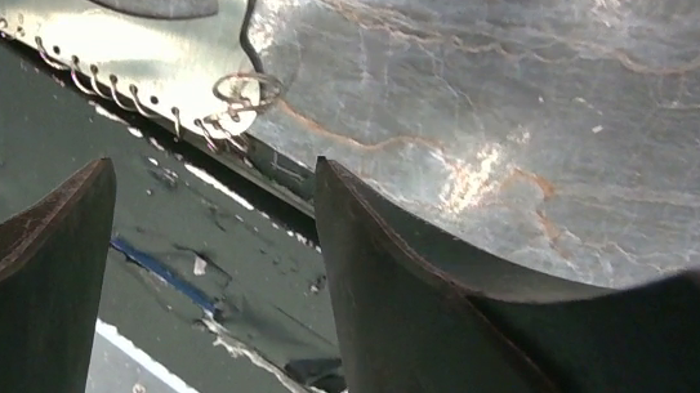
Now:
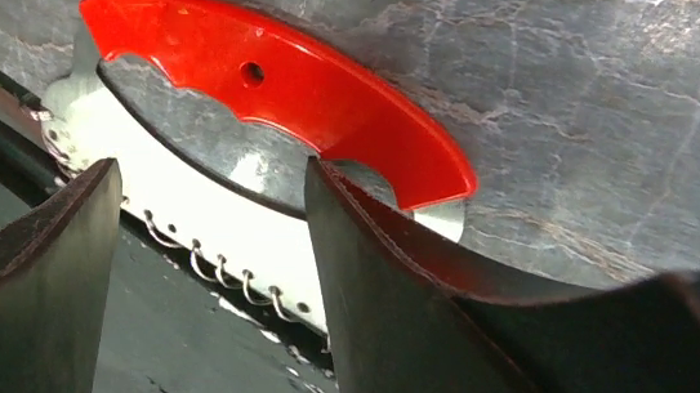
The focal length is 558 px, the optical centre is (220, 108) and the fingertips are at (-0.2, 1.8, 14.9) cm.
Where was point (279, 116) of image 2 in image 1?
out of view
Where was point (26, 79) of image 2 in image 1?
out of view
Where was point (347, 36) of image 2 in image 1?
out of view
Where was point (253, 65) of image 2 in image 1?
out of view
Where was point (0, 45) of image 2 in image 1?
out of view
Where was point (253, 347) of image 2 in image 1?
[122, 145]
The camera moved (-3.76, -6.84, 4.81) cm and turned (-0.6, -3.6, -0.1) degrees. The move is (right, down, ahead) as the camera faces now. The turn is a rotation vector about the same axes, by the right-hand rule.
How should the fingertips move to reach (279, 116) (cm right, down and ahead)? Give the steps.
Same point in image 1: out of view, so can't triangulate
Estimated depth ≈ 15.1 cm
Right of the camera = (x − centre x) × depth / focal length = (279 − 220) × 15.1 / 558 = 1.6 cm
Down from the camera = (y − centre y) × depth / focal length = (116 − 108) × 15.1 / 558 = 0.2 cm
Offset = (right, down, depth) − fingertips = (1.6, 0.2, 15.1) − (-0.2, 1.8, 14.9) = (1.8, -1.6, 0.2) cm
If I closed now, would that point be between the fingertips? maybe
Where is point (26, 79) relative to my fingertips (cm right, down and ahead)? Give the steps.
Same point in image 1: out of view, so can't triangulate
Estimated depth ≈ 19.8 cm
Right of the camera = (x − centre x) × depth / focal length = (26 − 220) × 19.8 / 558 = -6.9 cm
Down from the camera = (y − centre y) × depth / focal length = (79 − 108) × 19.8 / 558 = -1.0 cm
Offset = (right, down, depth) − fingertips = (-6.9, -1.0, 19.8) − (-0.2, 1.8, 14.9) = (-6.7, -2.8, 4.9) cm
If I closed now, would that point be between the fingertips? no
